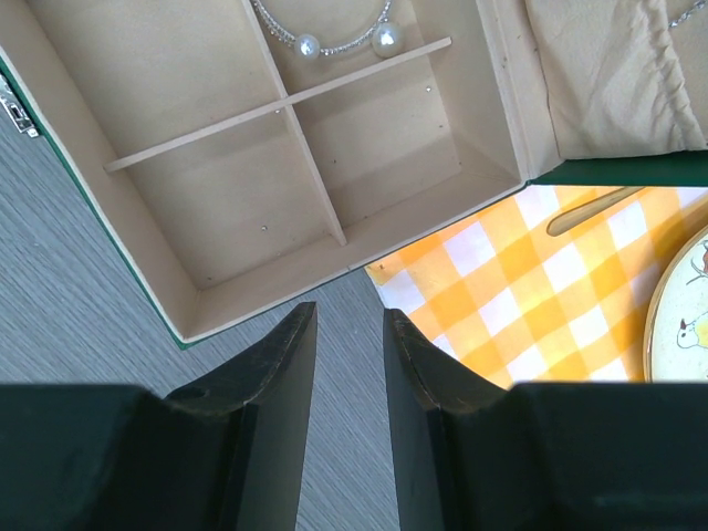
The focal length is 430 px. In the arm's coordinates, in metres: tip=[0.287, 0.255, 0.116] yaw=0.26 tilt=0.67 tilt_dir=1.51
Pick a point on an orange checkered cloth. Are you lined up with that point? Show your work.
Orange checkered cloth: pixel (522, 303)
Spot straight below the gripper: (327, 286)
Gap right in the image ≈ 0.139 m
Gap up in the image ≈ -0.038 m
Image right, in the arm's axes = (cos(yaw), sin(yaw)) = (cos(0.26), sin(0.26)) = (0.966, 0.257)
Image up, in the arm's axes = (-sin(yaw), cos(yaw)) = (-0.257, 0.966)
Move = gap right · image right + gap up · image up = 0.139 · (0.966, 0.257) + (-0.038) · (-0.257, 0.966) = (0.144, -0.001) m
New position = tip + move = (0.287, 0.255) + (0.144, -0.001) = (0.431, 0.254) m
Distance to move = √(0.144² + (-0.001)²) = 0.144 m
Lined up (within 0.02 m)? 0.144 ≥ 0.02, so no
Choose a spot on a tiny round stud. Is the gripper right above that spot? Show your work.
Tiny round stud: pixel (387, 39)
Spot straight below the gripper: (327, 286)
Gap right in the image ≈ 0.037 m
Gap up in the image ≈ 0.108 m
Image right, in the arm's axes = (cos(yaw), sin(yaw)) = (cos(0.26), sin(0.26)) = (0.966, 0.257)
Image up, in the arm's axes = (-sin(yaw), cos(yaw)) = (-0.257, 0.966)
Move = gap right · image right + gap up · image up = 0.037 · (0.966, 0.257) + 0.108 · (-0.257, 0.966) = (0.008, 0.114) m
New position = tip + move = (0.287, 0.255) + (0.008, 0.114) = (0.295, 0.369) m
Distance to move = √(0.008² + 0.114²) = 0.114 m
Lined up (within 0.02 m)? 0.114 ≥ 0.02, so no
